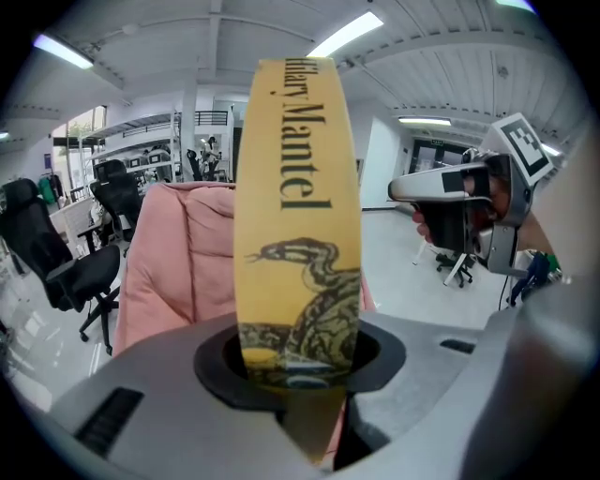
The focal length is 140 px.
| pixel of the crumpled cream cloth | not visible |
